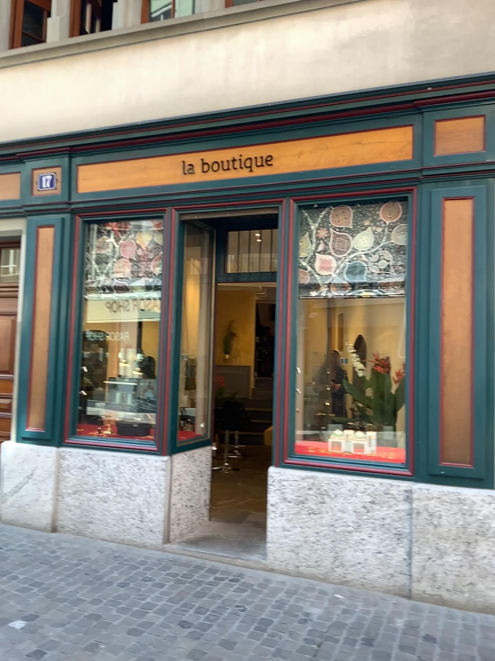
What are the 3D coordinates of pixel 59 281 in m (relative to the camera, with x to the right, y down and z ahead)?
(-1.71, -0.43, 4.98)

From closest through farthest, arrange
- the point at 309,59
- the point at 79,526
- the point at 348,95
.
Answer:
the point at 348,95
the point at 309,59
the point at 79,526

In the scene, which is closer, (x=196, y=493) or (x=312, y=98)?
(x=312, y=98)

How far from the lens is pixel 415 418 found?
386cm

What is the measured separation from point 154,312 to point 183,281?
16.0 inches

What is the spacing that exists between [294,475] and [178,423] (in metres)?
1.23

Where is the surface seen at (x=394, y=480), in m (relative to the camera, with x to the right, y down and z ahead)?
(1.03, 1.07, 3.88)

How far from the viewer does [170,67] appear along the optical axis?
4.75 metres

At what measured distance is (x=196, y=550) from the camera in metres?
4.39

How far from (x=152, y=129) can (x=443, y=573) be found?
13.3 ft

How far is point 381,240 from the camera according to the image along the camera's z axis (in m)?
4.18

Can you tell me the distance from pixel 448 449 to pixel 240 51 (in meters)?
3.51

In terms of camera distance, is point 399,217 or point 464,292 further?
point 399,217

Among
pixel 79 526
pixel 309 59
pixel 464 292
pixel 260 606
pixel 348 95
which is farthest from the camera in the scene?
pixel 79 526

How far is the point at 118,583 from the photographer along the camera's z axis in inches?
148

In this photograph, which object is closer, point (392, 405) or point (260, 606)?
point (260, 606)

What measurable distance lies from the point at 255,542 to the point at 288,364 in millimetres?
1536

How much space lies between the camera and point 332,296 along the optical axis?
4355 millimetres

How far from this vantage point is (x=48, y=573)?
388 cm

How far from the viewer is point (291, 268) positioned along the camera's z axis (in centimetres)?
429

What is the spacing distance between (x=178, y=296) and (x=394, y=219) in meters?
1.89

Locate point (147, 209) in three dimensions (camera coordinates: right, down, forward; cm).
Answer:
(-89, -104, 481)

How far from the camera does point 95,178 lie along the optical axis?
4902 mm
